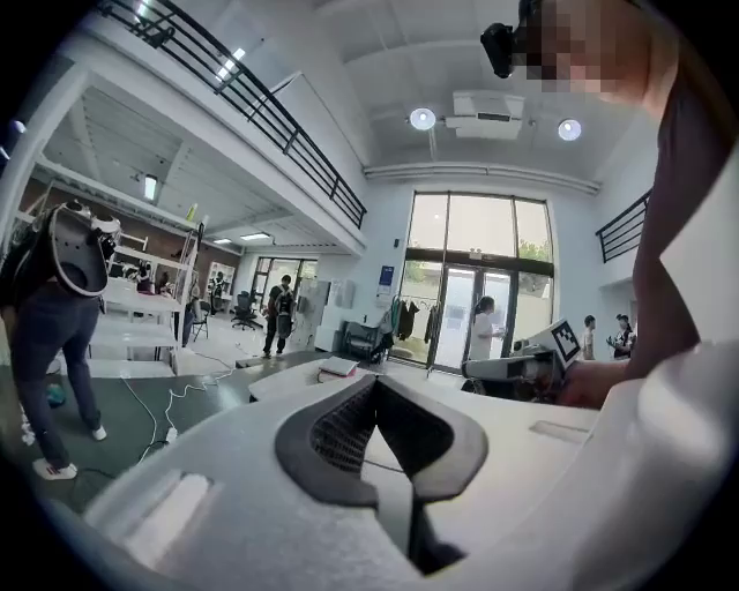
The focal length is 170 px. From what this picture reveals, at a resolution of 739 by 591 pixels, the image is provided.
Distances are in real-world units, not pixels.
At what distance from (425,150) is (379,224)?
249.9cm

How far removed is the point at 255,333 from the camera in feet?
14.185

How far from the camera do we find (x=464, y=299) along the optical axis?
11.516 ft

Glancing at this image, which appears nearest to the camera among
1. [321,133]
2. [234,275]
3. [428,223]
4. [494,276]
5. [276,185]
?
[276,185]

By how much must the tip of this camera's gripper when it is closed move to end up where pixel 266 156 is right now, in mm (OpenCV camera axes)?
(-1241, -1608, 1462)

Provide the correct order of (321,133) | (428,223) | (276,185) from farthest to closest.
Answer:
(428,223), (321,133), (276,185)

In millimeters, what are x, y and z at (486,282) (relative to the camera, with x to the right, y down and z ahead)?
(2503, -138, 3391)

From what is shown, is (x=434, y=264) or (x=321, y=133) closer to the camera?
(x=321, y=133)

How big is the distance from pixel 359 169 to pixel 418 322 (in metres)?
4.119

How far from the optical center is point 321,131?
103.13 inches

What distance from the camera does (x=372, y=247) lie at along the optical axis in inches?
165.79

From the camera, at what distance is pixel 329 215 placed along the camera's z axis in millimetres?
2922

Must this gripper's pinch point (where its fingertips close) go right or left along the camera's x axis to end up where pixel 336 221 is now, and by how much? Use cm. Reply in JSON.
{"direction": "left", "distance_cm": 65.9}

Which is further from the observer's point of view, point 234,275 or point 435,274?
point 234,275

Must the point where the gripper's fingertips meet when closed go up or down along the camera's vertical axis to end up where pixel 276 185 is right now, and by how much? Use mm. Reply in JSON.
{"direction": "up", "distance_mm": 1366}

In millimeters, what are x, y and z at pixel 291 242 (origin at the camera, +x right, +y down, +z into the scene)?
(-2376, -1363, 4856)

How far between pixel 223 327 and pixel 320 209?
13.954 ft

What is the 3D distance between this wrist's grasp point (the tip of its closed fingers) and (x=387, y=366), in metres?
3.539

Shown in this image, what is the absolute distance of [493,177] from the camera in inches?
131.04

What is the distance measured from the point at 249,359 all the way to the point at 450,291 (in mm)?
4134

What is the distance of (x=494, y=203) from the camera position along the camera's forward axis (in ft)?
11.674

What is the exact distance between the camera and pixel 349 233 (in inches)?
141.52

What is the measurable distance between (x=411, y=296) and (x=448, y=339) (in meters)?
1.259

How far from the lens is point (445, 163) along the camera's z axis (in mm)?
3401

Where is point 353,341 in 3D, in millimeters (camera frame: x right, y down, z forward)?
(-328, 991, 3198)

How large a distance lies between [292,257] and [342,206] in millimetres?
2838
